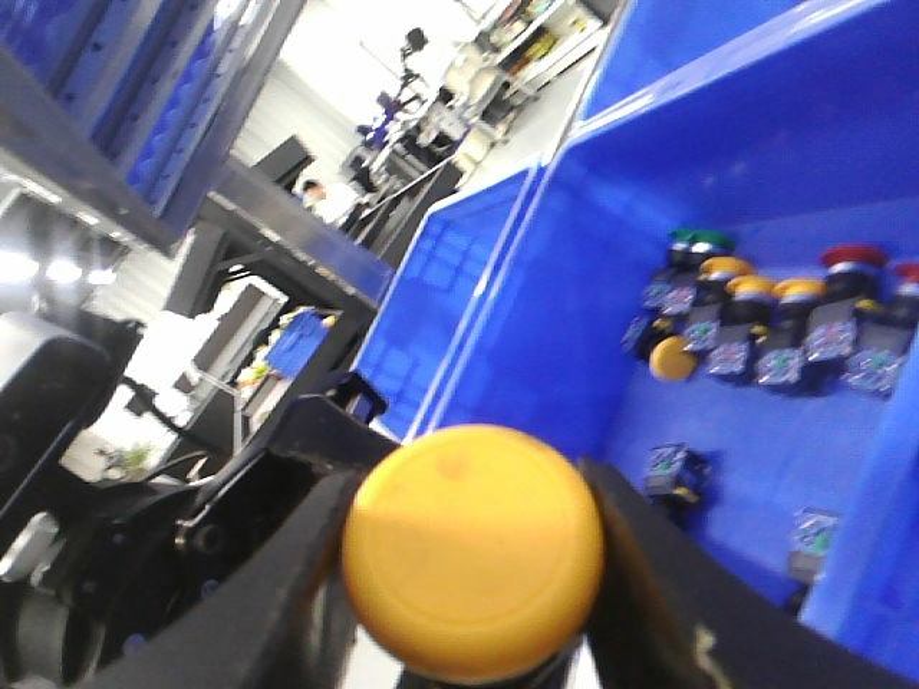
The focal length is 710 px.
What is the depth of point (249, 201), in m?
1.004
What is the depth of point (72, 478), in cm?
19.5
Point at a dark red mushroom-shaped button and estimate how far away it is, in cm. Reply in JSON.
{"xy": [847, 251], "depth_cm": 45.0}
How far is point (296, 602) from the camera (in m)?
0.079
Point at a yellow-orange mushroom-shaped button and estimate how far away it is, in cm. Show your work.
Position in the image: (474, 541)
Edges: (381, 644), (565, 460)
Size in pixels = √((565 - 381)² + (644 - 460)²) = 260 px
Physical size ≈ 3.5 cm
Depth = focal length · physical size / size in pixels = 710 · 3.5 / 260 = 9.6 cm
